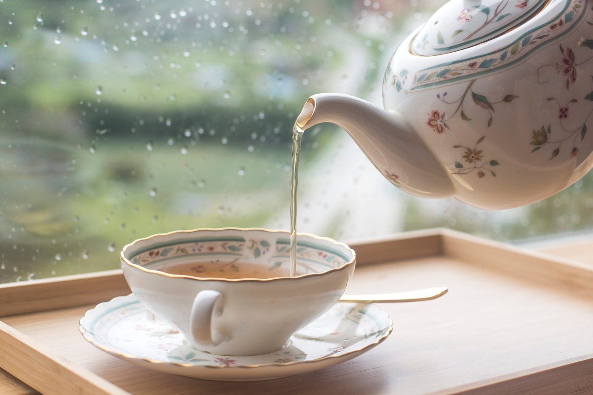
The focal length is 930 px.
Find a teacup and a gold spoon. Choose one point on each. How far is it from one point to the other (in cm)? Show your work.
Teacup: pixel (236, 284), depth ≈ 38.1 cm
Gold spoon: pixel (397, 296), depth ≈ 47.8 cm
Difference across the image ≈ 7.8 cm
Depth difference = 47.8 − 38.1 = 9.7 cm
Distance = √(difference across the image² + depth difference²) = √(7.8² + 9.7²) = 12.4 cm
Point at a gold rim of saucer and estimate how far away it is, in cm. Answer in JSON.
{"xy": [223, 366], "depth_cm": 37.8}
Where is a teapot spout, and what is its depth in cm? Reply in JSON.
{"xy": [383, 142], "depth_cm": 42.5}
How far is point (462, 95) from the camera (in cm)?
40.9
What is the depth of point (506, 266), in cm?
58.6
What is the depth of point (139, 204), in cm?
62.1
